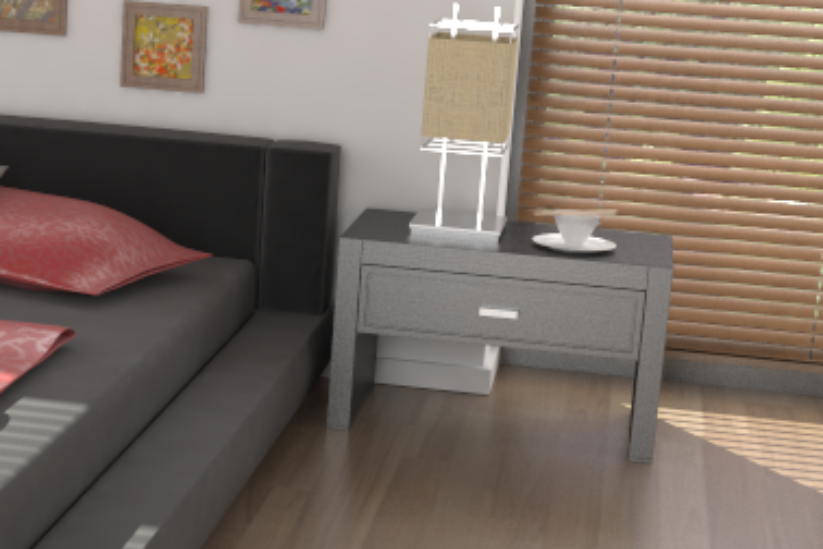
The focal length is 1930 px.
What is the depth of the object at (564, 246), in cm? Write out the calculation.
Opposite edges: (532, 240), (616, 246)
Physical size: about 18.1 cm
Apparent size = sqrt((616 - 532)^2 + (246 - 240)^2) = 84 px
Depth = focal length * physical size / apparent size = 1930 * 18.1 / 84 = 415.9 cm
